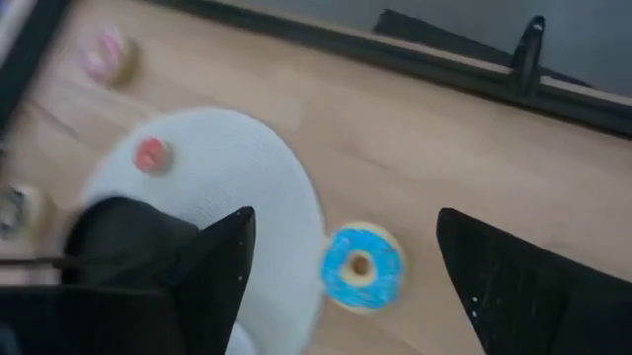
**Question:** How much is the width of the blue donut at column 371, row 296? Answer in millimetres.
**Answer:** I'd say 71 mm.

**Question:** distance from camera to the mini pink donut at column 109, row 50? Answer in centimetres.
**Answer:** About 47.1 cm.

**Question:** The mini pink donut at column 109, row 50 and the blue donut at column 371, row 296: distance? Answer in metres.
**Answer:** Around 0.501 m.

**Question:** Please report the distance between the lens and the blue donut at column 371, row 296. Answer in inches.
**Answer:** Depth: 11.0 in.

